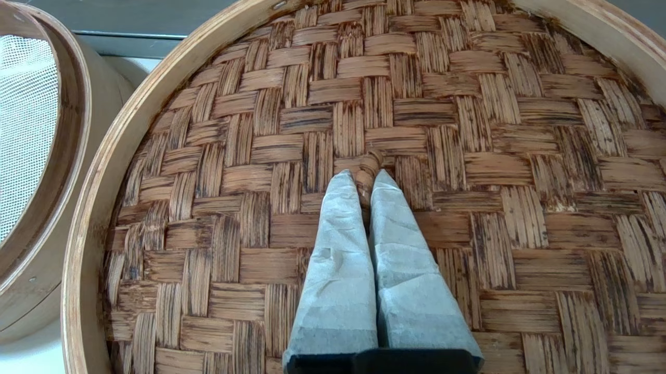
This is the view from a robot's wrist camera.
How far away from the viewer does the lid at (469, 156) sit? 15.2 cm.
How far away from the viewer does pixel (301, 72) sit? 19.6 cm.
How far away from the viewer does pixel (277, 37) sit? 20.8 cm.
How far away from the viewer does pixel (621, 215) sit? 13.9 cm.
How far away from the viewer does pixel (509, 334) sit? 12.9 cm.
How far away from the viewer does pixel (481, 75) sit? 17.3 cm.
